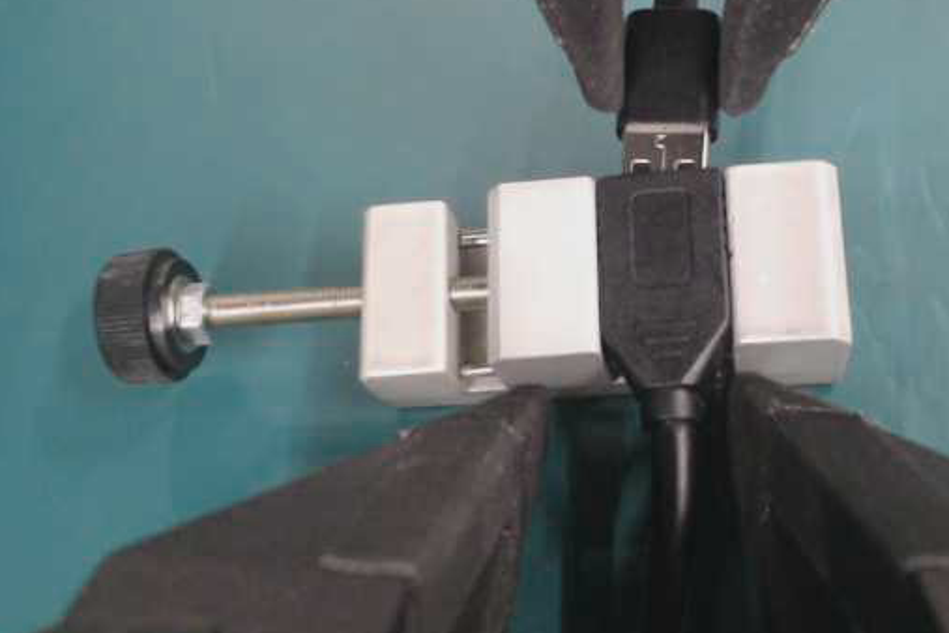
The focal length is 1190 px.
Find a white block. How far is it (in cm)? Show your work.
Position in the image: (792, 336)
Edges: (732, 276), (844, 271)
Apparent size = sqrt((844 - 732)**2 + (276 - 271)**2) = 112 px
Actual size ~ 1.3 cm
Depth = focal length * actual size / apparent size = 1190 * 1.3 / 112 = 13.8 cm
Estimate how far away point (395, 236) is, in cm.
15.0
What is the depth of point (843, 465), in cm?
10.8
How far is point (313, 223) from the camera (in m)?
0.178
